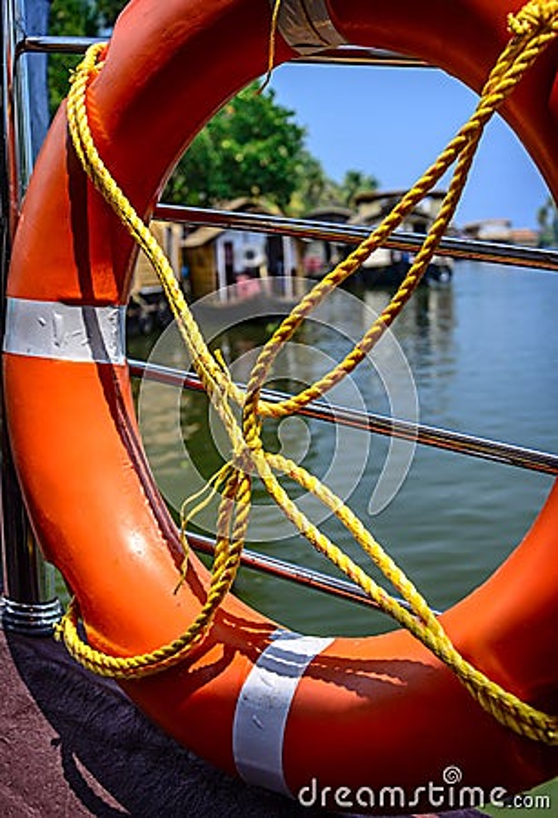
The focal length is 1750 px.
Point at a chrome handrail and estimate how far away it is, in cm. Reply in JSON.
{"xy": [295, 573], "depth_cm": 146.7}
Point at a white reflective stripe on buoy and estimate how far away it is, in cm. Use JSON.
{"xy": [271, 708], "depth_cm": 138.9}
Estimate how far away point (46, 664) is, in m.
1.491
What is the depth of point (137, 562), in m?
1.414
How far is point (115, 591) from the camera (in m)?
1.413
